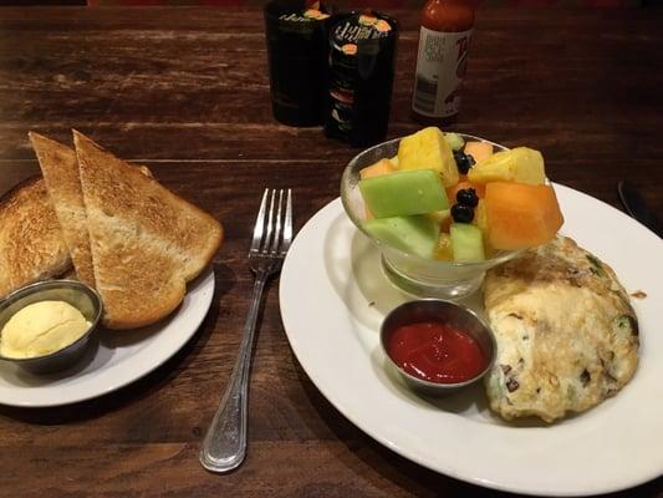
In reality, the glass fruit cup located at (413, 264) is 10 cm wide.
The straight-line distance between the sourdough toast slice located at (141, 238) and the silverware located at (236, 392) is 11 cm.
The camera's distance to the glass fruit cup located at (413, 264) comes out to 53 cm.
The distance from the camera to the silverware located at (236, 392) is 49 cm.
